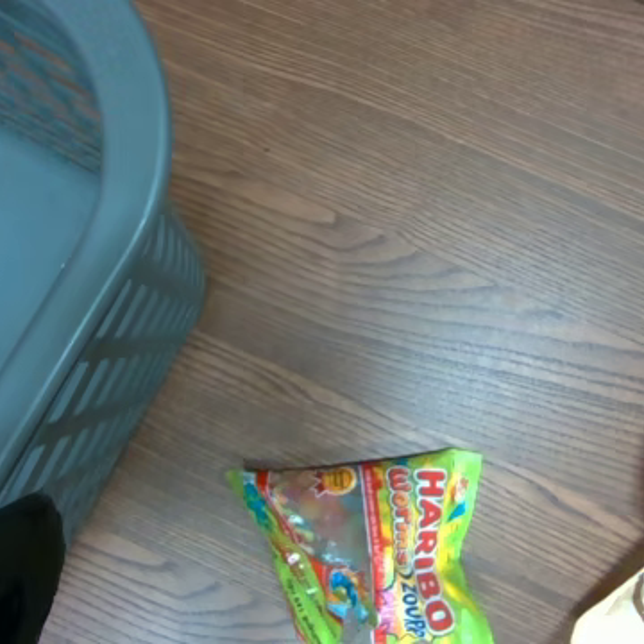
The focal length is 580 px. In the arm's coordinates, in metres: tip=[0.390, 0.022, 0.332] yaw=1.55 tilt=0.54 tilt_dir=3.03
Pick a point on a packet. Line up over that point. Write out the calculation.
Packet: at (364, 521)
Where the gripper would land: (338, 405)
Error right in the image ≈ 0.018 m
Error up in the image ≈ -0.075 m
Image right, in the arm's axes = (cos(yaw), sin(yaw)) = (cos(1.55), sin(1.55)) = (0.021, 1.000)
Image up, in the arm's axes = (-sin(yaw), cos(yaw)) = (-1.000, 0.021)
Move = error right * image right + error up * image up = 0.018 * (0.021, 1.000) + (-0.075) * (-1.000, 0.021) = (0.075, 0.016) m
Goal = tip + move = (0.390, 0.022) + (0.075, 0.016) = (0.465, 0.038) m
Distance to move = sqrt(0.075^2 + 0.016^2) = 0.077 m
Lined up to begin with (within 0.02 m)? 0.077 >= 0.02, so no
